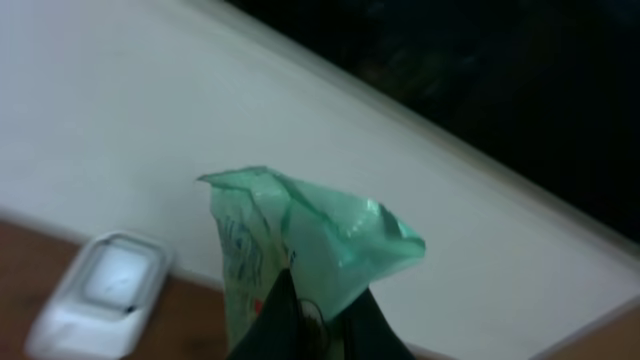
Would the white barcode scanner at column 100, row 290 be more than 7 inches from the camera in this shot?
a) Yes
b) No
a) Yes
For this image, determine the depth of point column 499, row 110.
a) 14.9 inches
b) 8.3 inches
a) 14.9 inches
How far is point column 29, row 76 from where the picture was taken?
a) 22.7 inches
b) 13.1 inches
b) 13.1 inches
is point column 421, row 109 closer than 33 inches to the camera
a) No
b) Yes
b) Yes
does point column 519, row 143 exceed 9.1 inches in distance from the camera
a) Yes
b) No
a) Yes
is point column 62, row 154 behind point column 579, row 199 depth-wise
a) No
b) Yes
a) No
